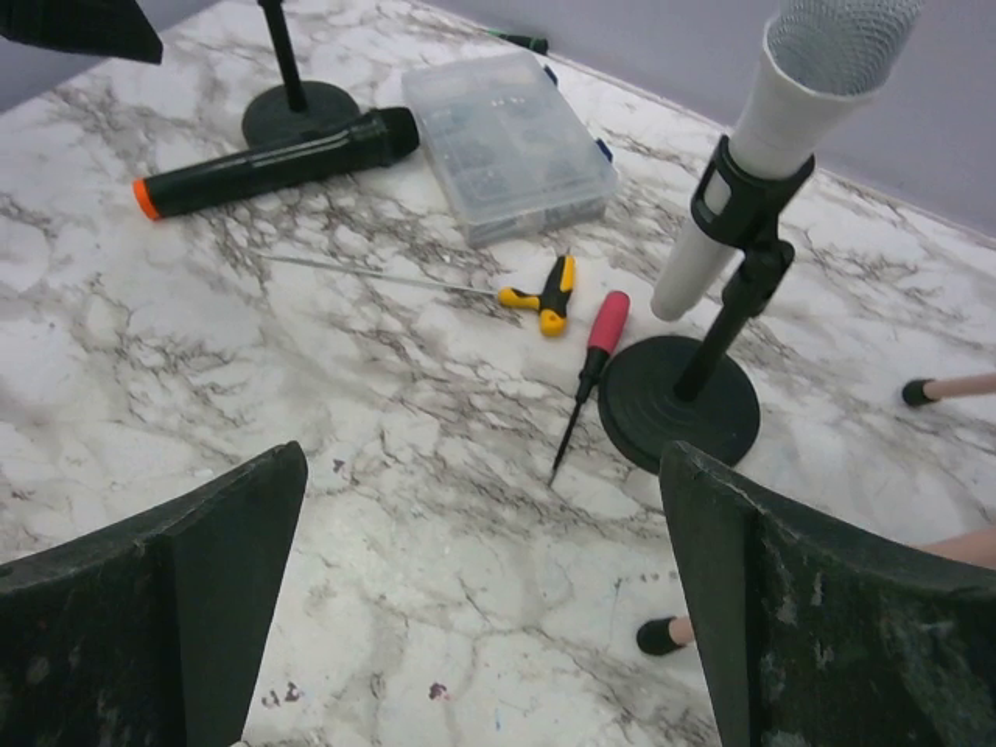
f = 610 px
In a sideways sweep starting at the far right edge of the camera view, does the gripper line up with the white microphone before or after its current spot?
Before.
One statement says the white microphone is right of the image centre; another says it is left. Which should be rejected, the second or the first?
The second.
